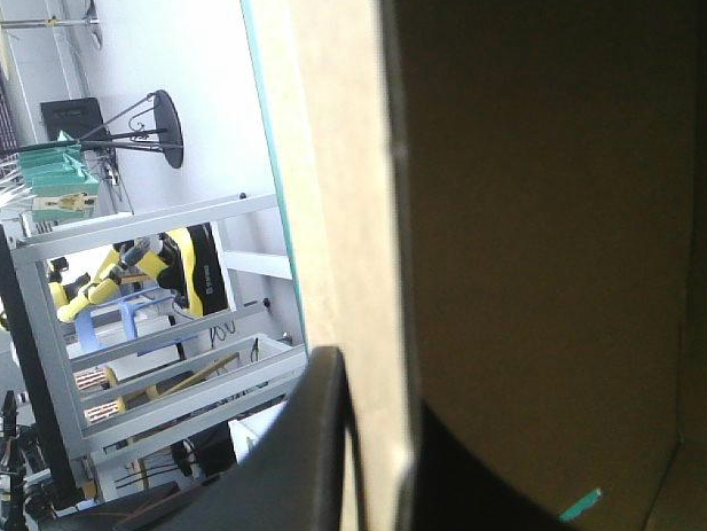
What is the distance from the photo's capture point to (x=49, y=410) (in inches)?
76.97

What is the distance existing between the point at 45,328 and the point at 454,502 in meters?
2.164

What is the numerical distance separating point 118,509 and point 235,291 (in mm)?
1676

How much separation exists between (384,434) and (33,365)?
2155 mm

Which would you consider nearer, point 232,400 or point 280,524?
point 280,524

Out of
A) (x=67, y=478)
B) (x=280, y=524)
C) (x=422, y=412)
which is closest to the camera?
(x=280, y=524)

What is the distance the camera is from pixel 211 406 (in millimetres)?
2207

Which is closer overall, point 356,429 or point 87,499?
point 356,429

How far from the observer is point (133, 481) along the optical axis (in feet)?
7.364

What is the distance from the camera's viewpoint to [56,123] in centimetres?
476.1

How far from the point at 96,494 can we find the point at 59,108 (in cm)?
376.1

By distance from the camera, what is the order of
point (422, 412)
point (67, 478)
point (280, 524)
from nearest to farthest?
point (280, 524) → point (422, 412) → point (67, 478)

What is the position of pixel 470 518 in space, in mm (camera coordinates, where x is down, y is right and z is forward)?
(27, 13, 63)

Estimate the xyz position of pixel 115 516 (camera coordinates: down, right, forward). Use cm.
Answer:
(73.3, -69.7, 170.6)

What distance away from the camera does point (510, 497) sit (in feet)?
0.225

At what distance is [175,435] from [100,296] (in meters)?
2.454

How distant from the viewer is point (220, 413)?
2.193 meters

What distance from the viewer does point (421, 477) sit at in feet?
0.238

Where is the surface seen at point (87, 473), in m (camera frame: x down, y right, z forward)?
(0.741, -0.951, 2.080)

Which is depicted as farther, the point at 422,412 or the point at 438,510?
the point at 422,412

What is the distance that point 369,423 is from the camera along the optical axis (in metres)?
0.096

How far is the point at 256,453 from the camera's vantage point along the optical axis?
79mm

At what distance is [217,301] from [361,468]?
362.9cm
